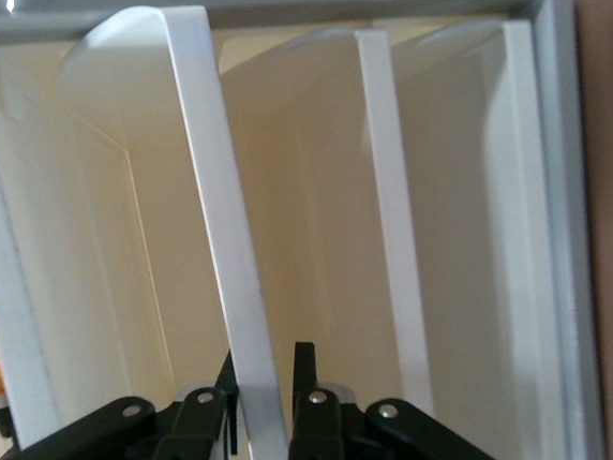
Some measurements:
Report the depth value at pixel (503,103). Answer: roughly 7.2 inches
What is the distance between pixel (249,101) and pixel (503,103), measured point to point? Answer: roughly 5.3 inches
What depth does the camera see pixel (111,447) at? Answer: roughly 3.9 inches
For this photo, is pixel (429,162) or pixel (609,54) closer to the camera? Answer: pixel (609,54)
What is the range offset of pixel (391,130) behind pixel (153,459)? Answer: roughly 2.8 inches
